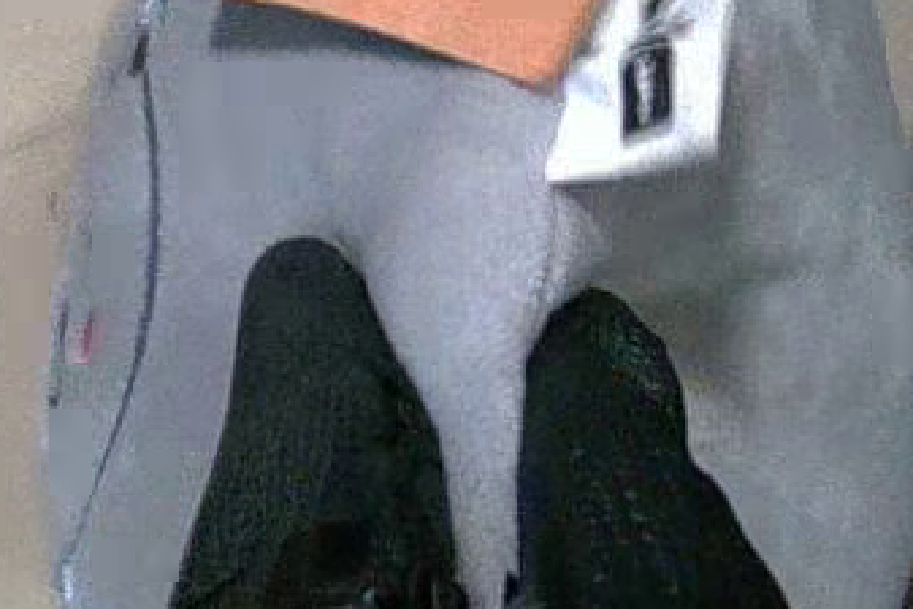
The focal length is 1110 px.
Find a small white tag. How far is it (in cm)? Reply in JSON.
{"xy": [643, 87], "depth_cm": 9.1}
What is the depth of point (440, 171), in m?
0.096
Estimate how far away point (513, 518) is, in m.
0.070
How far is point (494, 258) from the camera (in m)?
0.086
